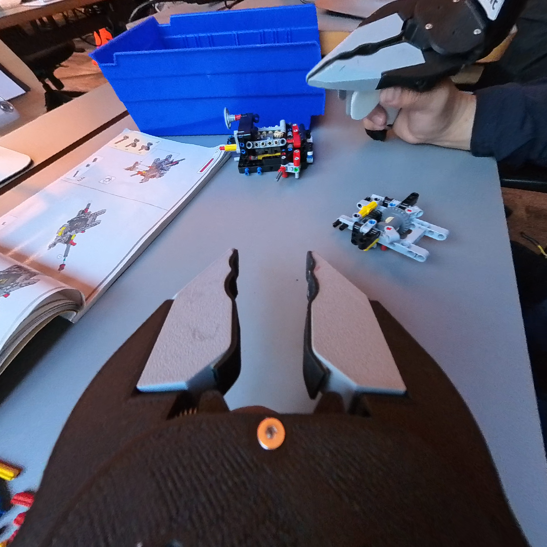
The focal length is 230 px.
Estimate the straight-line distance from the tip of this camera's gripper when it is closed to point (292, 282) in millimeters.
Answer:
60

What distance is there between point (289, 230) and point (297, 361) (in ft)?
0.43

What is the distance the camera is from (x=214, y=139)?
354 millimetres

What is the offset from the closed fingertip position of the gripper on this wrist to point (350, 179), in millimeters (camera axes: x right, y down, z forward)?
(94, -100, 128)

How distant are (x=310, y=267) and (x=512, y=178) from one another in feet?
1.13

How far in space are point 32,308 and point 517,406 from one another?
1.085 ft

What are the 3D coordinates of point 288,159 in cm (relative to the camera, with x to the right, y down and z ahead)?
(1.8, -13.6, 27.3)

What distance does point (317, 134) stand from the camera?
343 mm

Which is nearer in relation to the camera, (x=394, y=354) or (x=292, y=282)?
(x=394, y=354)

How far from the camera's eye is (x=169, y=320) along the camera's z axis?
8.3cm

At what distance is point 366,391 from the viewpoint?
2.44 inches

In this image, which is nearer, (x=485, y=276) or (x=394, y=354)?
(x=394, y=354)

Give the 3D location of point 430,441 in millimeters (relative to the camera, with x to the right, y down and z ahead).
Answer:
(36, 38, 52)

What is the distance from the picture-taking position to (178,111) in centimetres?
33.3

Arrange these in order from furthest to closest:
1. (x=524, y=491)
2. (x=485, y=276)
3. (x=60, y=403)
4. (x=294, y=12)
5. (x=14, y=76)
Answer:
(x=294, y=12)
(x=14, y=76)
(x=485, y=276)
(x=60, y=403)
(x=524, y=491)

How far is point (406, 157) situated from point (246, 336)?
0.987ft

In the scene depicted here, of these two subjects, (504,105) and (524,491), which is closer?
(524,491)

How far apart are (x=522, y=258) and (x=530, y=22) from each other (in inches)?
30.80

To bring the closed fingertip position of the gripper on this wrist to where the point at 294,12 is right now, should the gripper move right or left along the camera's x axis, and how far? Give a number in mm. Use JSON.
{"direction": "right", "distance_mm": 35}

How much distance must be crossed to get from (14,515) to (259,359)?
0.16 m

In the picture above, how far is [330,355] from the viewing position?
71mm

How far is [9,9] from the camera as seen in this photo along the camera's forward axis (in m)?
1.09

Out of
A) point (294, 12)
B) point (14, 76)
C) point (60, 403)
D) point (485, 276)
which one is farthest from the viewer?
point (294, 12)

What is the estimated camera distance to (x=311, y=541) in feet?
0.12

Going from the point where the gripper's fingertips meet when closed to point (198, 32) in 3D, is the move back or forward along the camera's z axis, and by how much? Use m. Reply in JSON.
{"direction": "forward", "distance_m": 0.250}

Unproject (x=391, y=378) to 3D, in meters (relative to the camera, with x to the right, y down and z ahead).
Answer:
(0.033, 0.030, 0.065)

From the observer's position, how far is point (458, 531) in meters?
0.04
